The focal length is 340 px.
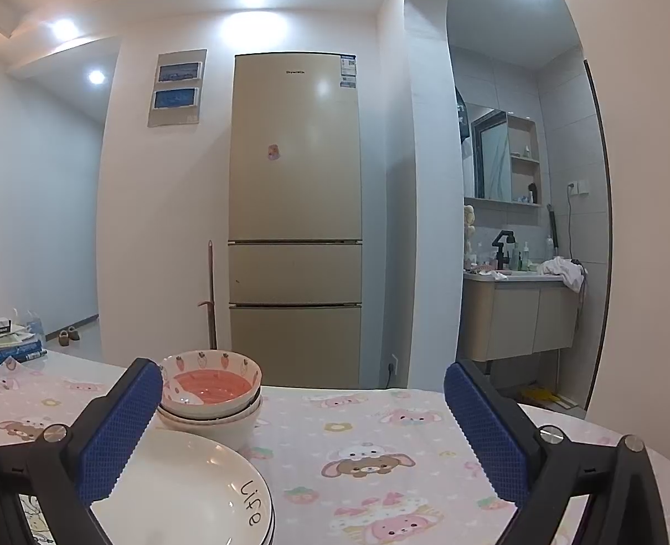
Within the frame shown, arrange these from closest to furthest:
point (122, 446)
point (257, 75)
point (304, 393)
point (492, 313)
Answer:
point (122, 446), point (304, 393), point (257, 75), point (492, 313)

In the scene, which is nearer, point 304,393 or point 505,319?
point 304,393

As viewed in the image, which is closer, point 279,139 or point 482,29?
point 279,139

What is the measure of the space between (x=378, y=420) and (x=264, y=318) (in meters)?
0.922

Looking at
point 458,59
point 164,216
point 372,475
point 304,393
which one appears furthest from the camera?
point 458,59

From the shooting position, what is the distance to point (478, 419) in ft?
0.278

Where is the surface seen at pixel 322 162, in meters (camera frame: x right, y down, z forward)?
(-0.044, -0.427, 1.274)

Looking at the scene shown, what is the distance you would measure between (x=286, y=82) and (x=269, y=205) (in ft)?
1.726

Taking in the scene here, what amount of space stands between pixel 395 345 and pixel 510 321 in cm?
59.7

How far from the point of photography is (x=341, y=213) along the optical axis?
1.298 meters

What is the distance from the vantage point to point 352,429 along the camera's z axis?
1.311ft

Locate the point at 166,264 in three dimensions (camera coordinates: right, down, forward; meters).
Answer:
(-0.913, -0.038, 1.690)

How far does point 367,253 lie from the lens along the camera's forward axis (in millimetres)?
1847

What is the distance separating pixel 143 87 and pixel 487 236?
2267 mm

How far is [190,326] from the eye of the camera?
5.632 ft

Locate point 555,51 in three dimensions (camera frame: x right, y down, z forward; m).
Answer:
(1.569, -1.478, 1.596)

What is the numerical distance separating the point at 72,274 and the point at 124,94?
2181 millimetres

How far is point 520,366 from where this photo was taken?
2036 millimetres

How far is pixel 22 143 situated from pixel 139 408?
330.6 cm

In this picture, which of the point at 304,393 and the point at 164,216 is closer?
the point at 304,393

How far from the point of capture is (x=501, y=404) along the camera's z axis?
80 mm

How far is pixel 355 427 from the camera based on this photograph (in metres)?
0.403

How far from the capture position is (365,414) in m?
0.439
